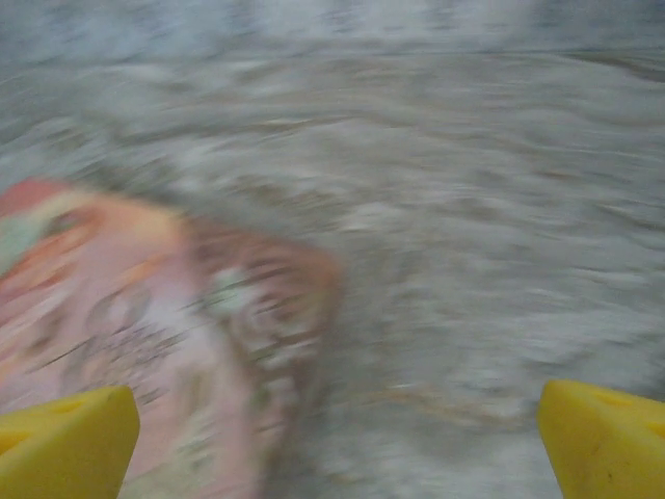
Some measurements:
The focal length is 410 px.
For alignment with the pink picture box at (157,301), what lateral step should the arm take, in centimeters?
left by 9.8
How far should the end effector advance along its axis to be level with the pink picture box at (157,301), in centimeters?
12.1
